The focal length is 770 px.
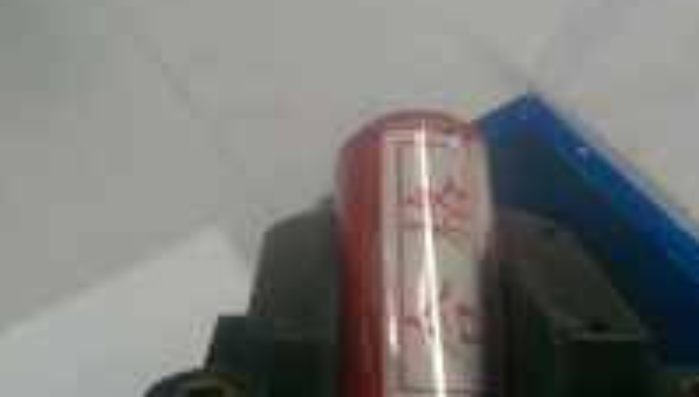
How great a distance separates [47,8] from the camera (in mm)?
315

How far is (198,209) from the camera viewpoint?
0.827 ft

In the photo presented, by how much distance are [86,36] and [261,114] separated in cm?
8.4

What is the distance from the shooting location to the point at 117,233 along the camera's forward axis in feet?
0.807

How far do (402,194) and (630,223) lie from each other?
0.151 metres

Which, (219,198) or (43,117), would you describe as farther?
(43,117)

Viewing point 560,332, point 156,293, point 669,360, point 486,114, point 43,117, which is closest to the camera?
point 560,332

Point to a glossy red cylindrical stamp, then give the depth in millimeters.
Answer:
(416, 289), 89 millimeters

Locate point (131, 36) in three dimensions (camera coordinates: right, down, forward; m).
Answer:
(-0.086, -0.064, 0.304)

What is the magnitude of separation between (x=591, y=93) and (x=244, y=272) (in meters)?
0.143

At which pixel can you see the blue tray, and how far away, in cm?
(669, 279), 21.4 cm

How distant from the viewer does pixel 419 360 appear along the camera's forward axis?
85 mm

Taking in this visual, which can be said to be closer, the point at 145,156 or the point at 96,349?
the point at 96,349

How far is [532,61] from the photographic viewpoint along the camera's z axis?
292mm

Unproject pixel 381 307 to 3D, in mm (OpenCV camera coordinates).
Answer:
(4, 13, 89)

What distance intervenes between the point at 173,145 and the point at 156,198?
0.076 ft

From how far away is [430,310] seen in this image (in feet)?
0.288

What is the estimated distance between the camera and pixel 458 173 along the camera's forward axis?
0.098m

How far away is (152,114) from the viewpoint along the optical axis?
0.278 m
